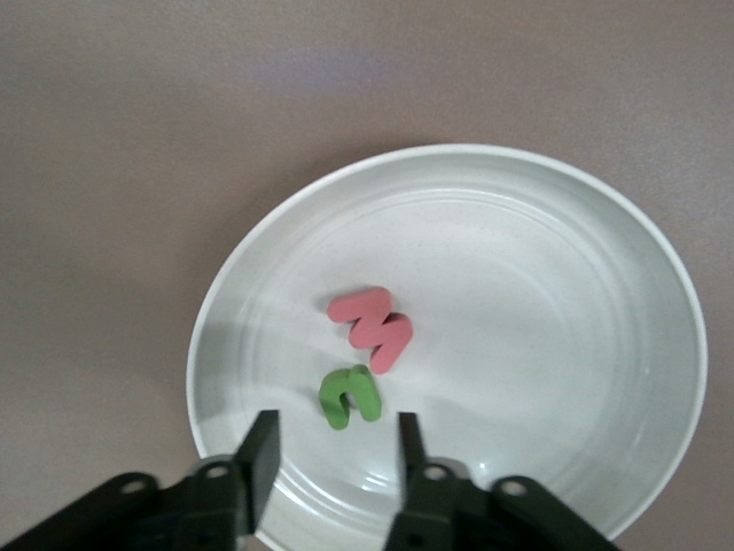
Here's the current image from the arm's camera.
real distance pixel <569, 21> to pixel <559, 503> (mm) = 154
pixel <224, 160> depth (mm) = 168
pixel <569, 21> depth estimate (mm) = 154
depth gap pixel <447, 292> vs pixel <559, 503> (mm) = 77
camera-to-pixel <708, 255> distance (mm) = 178
